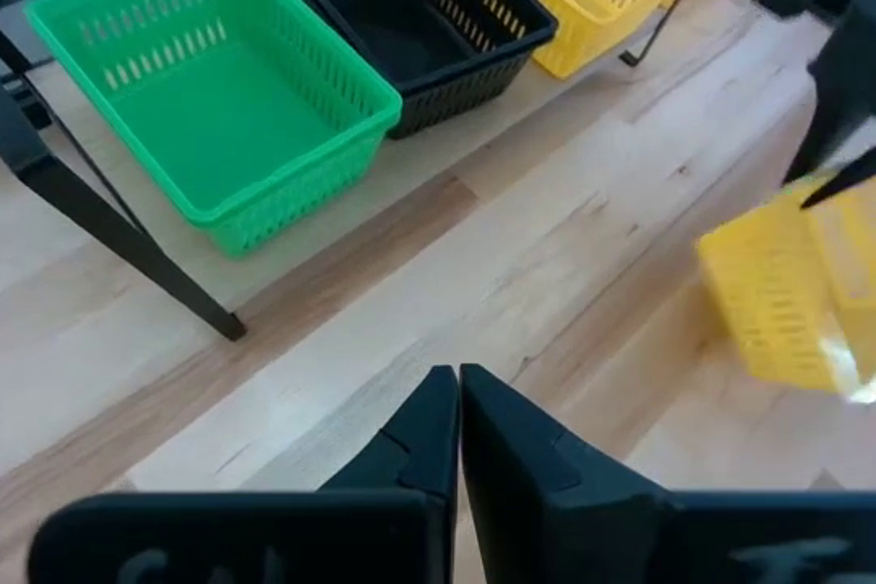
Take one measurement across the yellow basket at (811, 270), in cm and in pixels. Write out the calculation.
True size ≈ 11.6 cm
Edge pixels: (805, 179), (820, 388)
Apparent size = sqrt((820 - 805)^2 + (388 - 179)^2) = 210 px
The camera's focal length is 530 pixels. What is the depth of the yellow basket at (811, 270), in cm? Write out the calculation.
Distance from the camera = focal length * true size / apparent size = 530 * 11.6 / 210 = 29.3 cm
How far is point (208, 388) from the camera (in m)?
0.292
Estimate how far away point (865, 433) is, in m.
0.330
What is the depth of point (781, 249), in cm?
28.8
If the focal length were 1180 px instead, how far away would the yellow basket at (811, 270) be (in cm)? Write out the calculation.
Distance from the camera = focal length * true size / apparent size = 1180 * 11.6 / 210 = 65.2 cm
